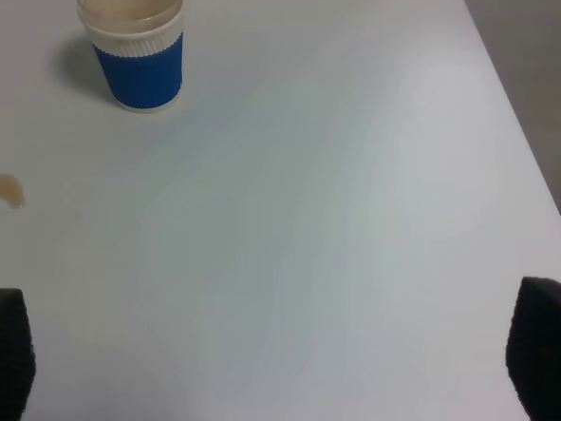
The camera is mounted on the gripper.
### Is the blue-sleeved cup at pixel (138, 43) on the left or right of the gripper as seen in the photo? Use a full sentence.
The lateral correction needed for the blue-sleeved cup at pixel (138, 43) is to the left.

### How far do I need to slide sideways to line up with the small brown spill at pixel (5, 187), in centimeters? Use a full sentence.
The side-to-side move that centers the gripper on the small brown spill at pixel (5, 187) is 18.2 centimeters left.

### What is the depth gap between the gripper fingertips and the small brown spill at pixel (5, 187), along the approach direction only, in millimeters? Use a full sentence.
The small brown spill at pixel (5, 187) lies ahead of the gripper tips, along the gripper axis, by 284 millimeters.

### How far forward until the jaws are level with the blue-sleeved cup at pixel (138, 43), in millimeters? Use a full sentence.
Measured along the approach axis, the fingertips are short of the blue-sleeved cup at pixel (138, 43) by 310 millimeters.

